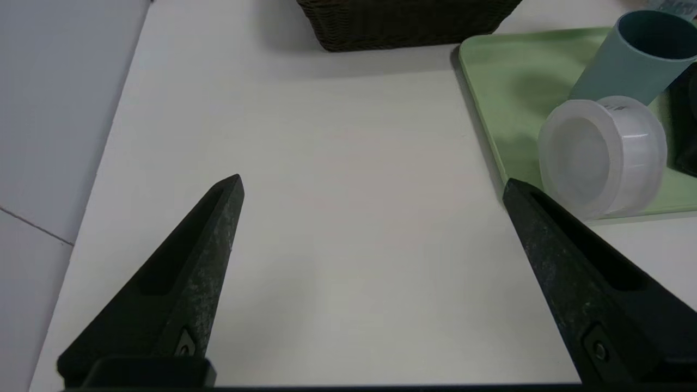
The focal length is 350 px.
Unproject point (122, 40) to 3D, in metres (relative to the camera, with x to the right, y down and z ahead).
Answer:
(-0.292, -0.204, 0.449)

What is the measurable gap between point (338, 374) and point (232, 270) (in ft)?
0.425

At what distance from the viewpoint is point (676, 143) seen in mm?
367

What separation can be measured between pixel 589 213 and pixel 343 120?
25.8 cm

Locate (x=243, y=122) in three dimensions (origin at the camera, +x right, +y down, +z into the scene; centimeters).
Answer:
(-12.1, -8.8, 40.8)

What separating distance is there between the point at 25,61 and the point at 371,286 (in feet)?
1.167

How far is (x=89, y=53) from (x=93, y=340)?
17.35 inches

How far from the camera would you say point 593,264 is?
0.087m

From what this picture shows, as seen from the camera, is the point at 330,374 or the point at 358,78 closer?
the point at 330,374

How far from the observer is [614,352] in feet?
0.238

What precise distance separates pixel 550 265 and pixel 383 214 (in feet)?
0.811

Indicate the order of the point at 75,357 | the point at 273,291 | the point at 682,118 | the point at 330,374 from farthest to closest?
the point at 682,118 > the point at 273,291 > the point at 330,374 > the point at 75,357

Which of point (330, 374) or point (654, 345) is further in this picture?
point (330, 374)

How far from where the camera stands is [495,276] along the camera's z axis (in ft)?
1.014

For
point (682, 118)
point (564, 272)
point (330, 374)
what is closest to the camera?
point (564, 272)

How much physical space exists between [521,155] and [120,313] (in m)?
0.384

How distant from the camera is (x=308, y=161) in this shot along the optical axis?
1.237ft

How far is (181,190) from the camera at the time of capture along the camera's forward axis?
363 mm

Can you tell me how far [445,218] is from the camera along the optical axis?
1.113 ft

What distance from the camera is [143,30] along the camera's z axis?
50.3cm

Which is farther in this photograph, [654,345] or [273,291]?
[273,291]

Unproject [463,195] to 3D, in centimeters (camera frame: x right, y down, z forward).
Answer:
(11.6, -0.3, 35.1)

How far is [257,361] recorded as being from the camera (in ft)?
0.921
